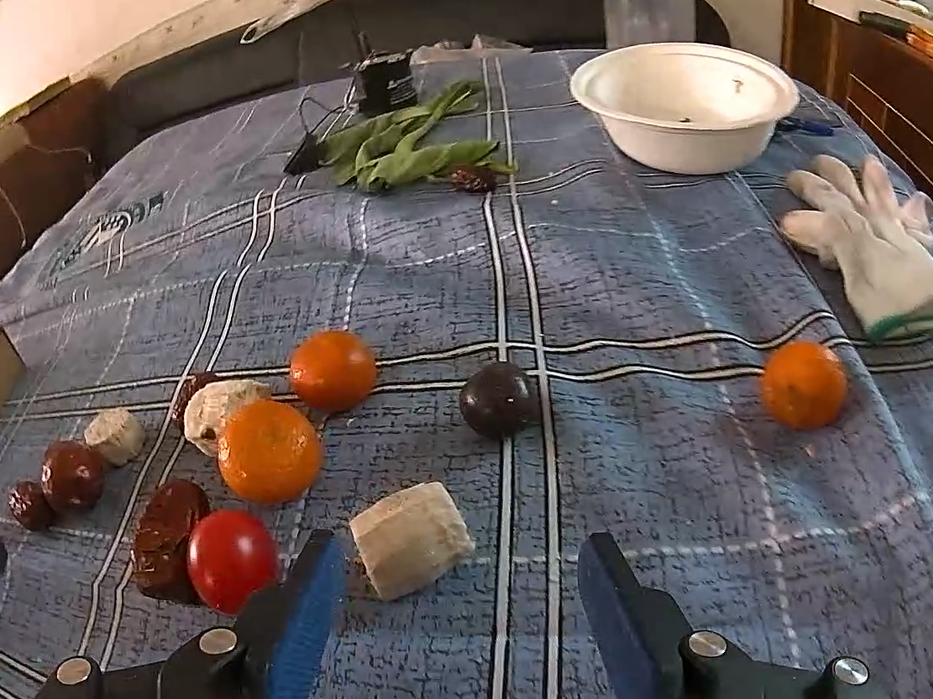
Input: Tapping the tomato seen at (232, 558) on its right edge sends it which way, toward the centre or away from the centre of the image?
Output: Away from the centre
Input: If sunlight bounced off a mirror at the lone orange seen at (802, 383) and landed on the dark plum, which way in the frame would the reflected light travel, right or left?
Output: Left
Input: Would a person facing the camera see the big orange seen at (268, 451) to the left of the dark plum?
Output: No
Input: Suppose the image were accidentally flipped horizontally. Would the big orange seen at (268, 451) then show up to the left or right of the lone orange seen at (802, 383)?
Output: Right
